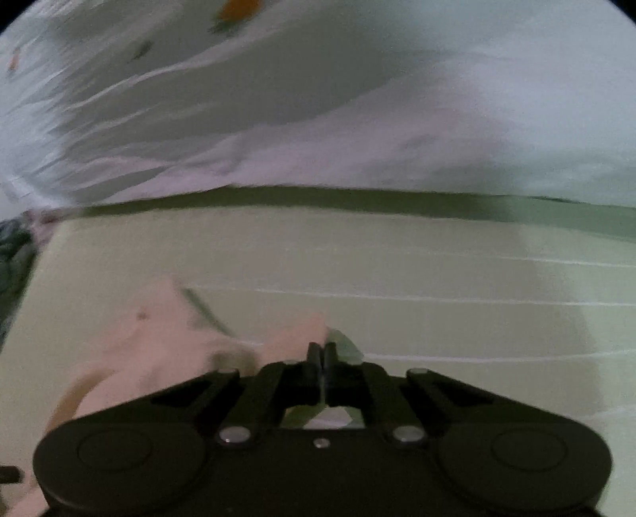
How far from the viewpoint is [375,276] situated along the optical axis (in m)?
0.225

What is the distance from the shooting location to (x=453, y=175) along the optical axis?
238mm

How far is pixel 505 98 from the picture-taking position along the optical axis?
17.7 cm

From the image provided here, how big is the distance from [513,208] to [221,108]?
313 millimetres

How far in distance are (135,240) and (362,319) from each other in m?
0.307

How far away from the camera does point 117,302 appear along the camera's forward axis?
10.06 inches

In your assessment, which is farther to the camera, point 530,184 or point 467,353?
point 530,184

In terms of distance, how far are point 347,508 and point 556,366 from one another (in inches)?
7.58

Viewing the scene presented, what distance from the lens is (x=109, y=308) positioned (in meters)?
0.252

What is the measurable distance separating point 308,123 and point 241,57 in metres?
0.091

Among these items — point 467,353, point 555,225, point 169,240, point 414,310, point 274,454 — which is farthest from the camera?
point 169,240

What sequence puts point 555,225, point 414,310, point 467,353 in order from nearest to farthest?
point 467,353, point 414,310, point 555,225

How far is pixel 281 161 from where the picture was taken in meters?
0.278

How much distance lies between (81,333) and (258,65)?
12.62 inches

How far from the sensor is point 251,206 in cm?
31.9

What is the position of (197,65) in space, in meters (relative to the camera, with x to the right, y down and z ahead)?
(-0.117, -0.200, 0.208)

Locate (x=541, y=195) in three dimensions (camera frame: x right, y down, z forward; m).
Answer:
(0.214, -0.079, 0.220)

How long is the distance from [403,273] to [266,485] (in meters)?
0.199

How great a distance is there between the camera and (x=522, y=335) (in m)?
0.167

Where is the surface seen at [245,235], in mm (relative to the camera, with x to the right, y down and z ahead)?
(-76, -42, 288)

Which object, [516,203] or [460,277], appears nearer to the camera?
[460,277]

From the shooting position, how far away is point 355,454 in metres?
0.050

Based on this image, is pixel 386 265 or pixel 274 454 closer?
pixel 274 454
